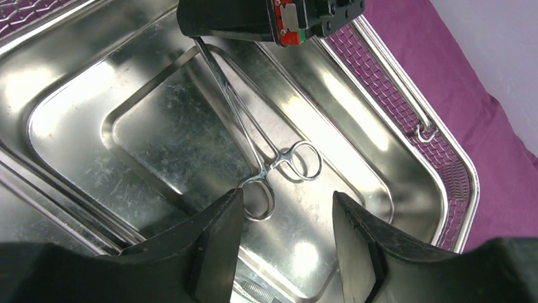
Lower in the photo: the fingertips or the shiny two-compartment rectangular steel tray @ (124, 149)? the fingertips
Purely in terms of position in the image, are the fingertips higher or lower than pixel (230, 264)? higher
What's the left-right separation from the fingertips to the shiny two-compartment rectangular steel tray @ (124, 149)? left 8.8 cm
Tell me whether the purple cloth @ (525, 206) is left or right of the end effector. right
